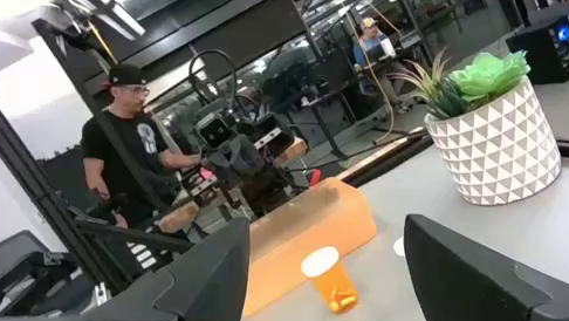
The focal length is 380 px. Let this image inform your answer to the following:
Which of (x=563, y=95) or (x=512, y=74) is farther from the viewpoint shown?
(x=563, y=95)

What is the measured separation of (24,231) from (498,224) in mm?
4044

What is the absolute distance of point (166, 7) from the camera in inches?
164.21

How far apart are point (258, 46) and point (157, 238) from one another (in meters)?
3.801

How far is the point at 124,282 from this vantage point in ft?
2.501

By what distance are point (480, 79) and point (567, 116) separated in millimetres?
2445

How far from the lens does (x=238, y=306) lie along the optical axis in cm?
9.1

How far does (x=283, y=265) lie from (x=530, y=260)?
0.986 feet

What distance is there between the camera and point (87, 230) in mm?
738

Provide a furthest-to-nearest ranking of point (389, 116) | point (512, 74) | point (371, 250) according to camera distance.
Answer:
point (389, 116)
point (371, 250)
point (512, 74)

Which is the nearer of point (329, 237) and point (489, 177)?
point (489, 177)

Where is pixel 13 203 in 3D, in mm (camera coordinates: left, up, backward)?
(2411, -383, -3454)

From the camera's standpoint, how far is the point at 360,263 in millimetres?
500

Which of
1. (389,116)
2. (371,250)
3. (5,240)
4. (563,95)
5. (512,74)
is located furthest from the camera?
(389,116)

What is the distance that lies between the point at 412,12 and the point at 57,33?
3683 mm

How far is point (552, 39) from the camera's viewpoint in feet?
9.058

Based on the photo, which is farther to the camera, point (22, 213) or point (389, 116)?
point (389, 116)

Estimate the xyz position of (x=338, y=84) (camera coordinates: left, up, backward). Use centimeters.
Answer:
(-56.1, 77.0, -391.0)

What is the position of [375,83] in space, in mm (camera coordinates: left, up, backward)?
(-934, 785, -3903)

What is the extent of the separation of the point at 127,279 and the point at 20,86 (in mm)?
3639

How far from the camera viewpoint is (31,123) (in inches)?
142.77

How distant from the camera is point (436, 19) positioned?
14.120 ft

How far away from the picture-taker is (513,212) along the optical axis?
41.8 centimetres
